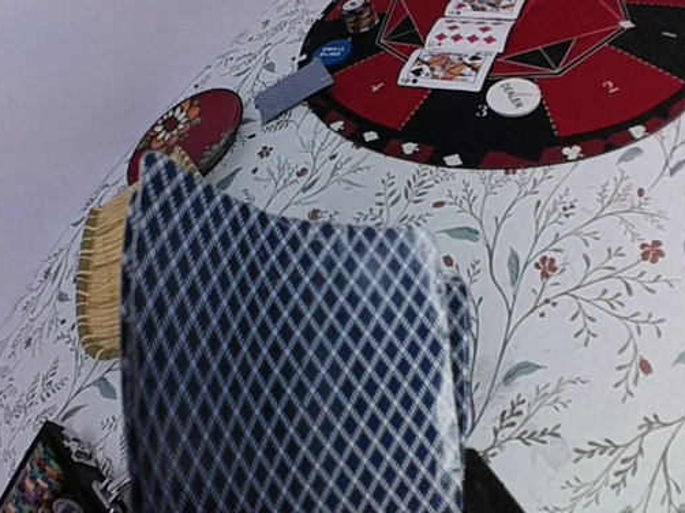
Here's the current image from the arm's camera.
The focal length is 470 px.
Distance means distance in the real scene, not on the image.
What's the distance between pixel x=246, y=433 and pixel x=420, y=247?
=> 1.7 in.
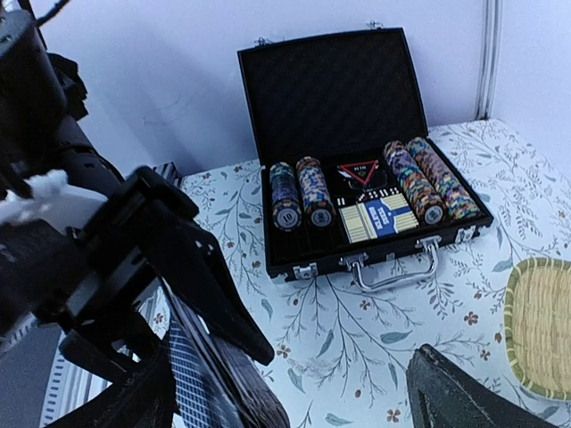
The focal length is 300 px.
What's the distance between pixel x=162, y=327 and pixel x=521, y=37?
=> 30.5 in.
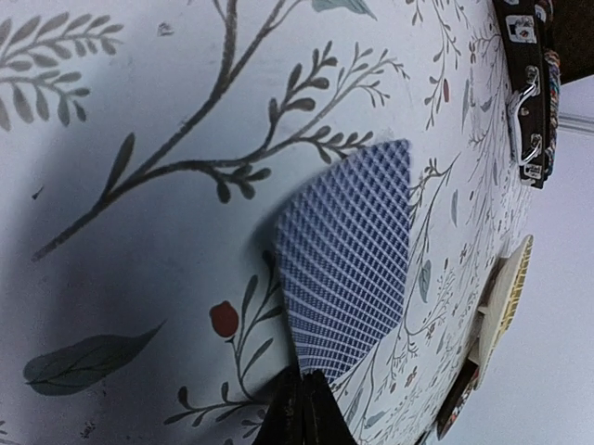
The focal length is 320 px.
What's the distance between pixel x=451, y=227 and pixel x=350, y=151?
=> 4.3 in.
